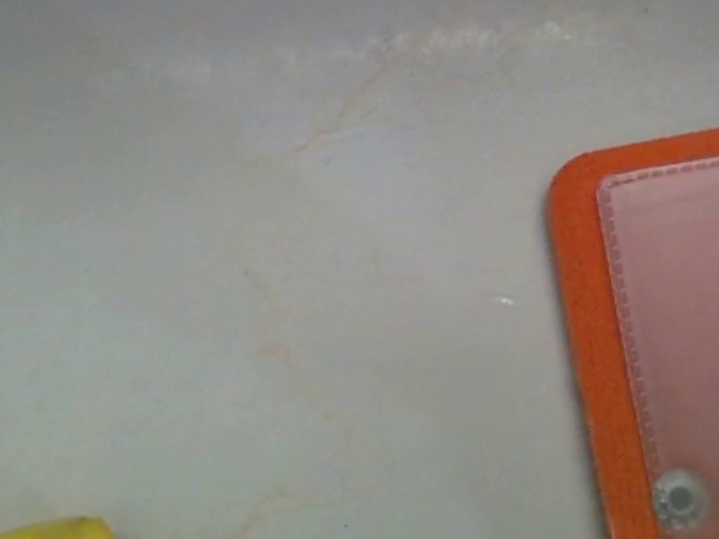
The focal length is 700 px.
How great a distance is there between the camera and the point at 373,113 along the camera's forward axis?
0.108 meters

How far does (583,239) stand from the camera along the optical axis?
0.334 feet

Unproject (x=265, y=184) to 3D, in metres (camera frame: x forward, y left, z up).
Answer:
(0.107, 0.014, 0.013)

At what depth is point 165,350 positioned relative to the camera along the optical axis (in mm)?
104

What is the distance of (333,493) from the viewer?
3.88 inches

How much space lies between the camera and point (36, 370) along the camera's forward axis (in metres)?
0.105

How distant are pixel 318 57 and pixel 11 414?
0.069 meters

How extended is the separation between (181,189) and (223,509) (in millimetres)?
47

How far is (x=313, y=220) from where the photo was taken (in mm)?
106

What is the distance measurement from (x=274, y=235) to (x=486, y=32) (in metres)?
0.046

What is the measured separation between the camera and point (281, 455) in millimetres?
100

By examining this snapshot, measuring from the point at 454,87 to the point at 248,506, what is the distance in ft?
0.228

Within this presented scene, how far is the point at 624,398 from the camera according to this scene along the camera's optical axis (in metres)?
0.097

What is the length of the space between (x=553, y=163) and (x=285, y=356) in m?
0.050

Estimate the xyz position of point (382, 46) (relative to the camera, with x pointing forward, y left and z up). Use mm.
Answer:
(110, -4, 35)

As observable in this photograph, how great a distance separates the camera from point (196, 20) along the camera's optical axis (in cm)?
11.3

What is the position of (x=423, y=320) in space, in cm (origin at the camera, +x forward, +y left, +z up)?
(10.2, -1.0, -0.8)

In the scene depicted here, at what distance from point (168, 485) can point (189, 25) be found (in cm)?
7.0
